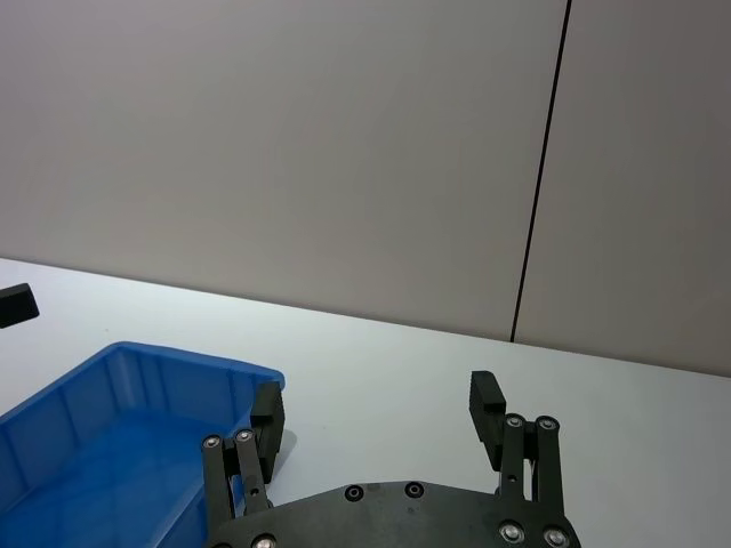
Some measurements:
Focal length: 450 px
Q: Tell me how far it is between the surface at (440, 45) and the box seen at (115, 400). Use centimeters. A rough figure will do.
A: ~48 cm
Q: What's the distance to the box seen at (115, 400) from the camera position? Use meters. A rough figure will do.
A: ~0.42 m
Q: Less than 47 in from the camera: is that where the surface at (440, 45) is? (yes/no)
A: yes
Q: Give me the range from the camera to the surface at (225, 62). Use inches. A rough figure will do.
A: ~22 in
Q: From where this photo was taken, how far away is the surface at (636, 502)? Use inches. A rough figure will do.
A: ~14 in
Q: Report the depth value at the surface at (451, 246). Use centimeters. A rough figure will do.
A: ~55 cm
